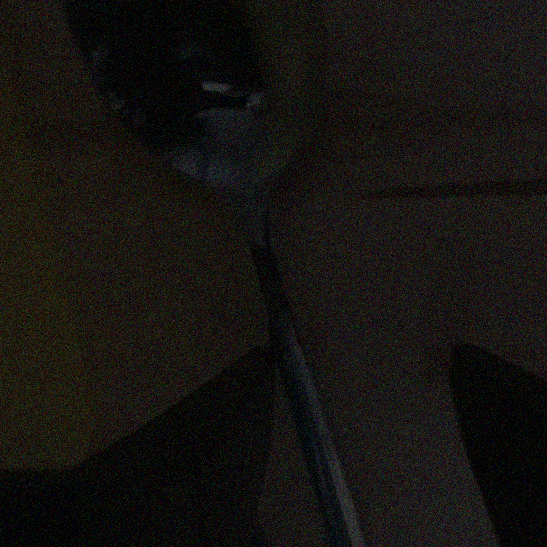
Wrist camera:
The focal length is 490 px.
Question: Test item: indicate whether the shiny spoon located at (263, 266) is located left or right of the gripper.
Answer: The shiny spoon located at (263, 266)? left.

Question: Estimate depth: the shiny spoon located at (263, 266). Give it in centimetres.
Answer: Approximately 9.8 cm.

